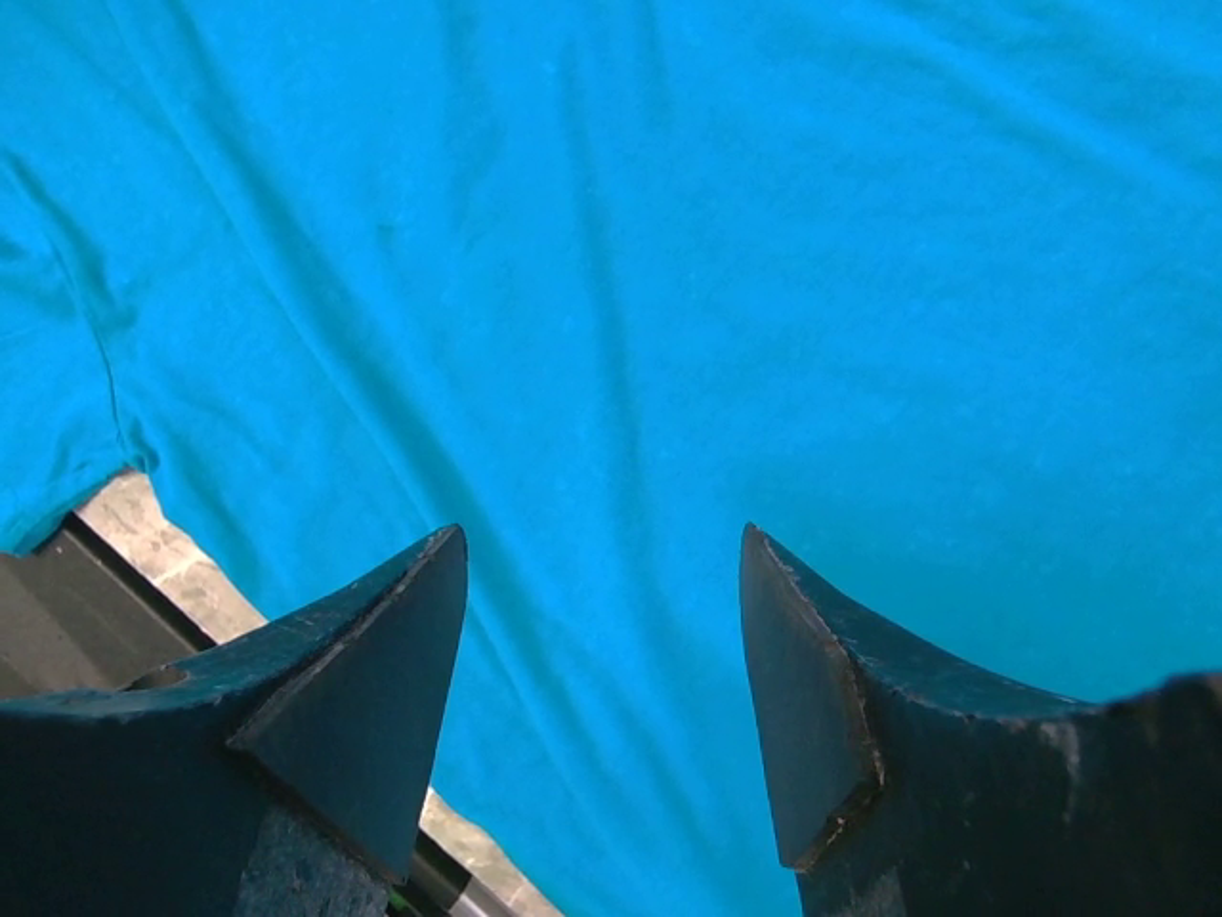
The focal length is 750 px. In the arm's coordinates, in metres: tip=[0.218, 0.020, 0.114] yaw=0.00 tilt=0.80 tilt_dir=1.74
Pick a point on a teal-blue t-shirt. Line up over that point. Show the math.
Teal-blue t-shirt: at (600, 285)
Spot straight below the gripper: (669, 482)
Error right in the picture ≈ -0.023 m
Error up in the picture ≈ 0.066 m
Picture right, in the arm's axes = (cos(yaw), sin(yaw)) = (cos(0.00), sin(0.00)) = (1.000, 0.000)
Picture up, in the arm's axes = (-sin(yaw), cos(yaw)) = (0.000, 1.000)
Move = error right × picture right + error up × picture up = -0.023 × (1.000, 0.000) + 0.066 × (0.000, 1.000) = (-0.023, 0.066) m
New position = tip + move = (0.218, 0.020) + (-0.023, 0.066) = (0.195, 0.086) m
Distance to move = √((-0.023)² + 0.066²) = 0.070 m
Lined up to begin with (within 0.02 m)? 0.070 ≥ 0.02, so no
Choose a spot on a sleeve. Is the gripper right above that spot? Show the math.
Sleeve: at (62, 449)
Spot straight below the gripper: (669, 482)
Error right in the picture ≈ -0.240 m
Error up in the picture ≈ 0.008 m
Picture right, in the arm's axes = (cos(yaw), sin(yaw)) = (cos(0.00), sin(0.00)) = (1.000, 0.000)
Picture up, in the arm's axes = (-sin(yaw), cos(yaw)) = (0.000, 1.000)
Move = error right × picture right + error up × picture up = -0.240 × (1.000, 0.000) + 0.008 × (0.000, 1.000) = (-0.240, 0.008) m
New position = tip + move = (0.218, 0.020) + (-0.240, 0.008) = (-0.022, 0.028) m
Distance to move = √((-0.240)² + 0.008²) = 0.240 m
Lined up (within 0.02 m)? 0.240 ≥ 0.02, so no
